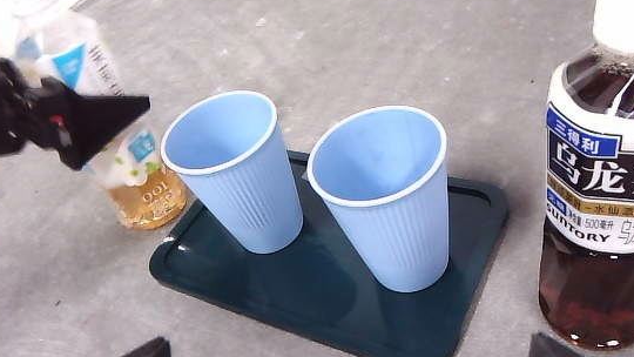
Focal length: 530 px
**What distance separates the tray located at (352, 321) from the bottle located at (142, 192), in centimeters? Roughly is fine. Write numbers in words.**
twenty-two centimetres

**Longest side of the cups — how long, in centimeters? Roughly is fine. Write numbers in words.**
twelve centimetres

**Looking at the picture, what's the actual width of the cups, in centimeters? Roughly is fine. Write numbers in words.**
seven centimetres

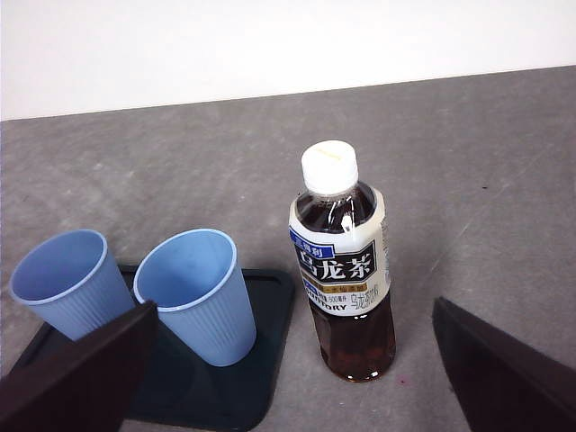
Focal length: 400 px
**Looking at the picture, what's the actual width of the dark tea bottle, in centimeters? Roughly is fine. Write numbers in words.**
five centimetres

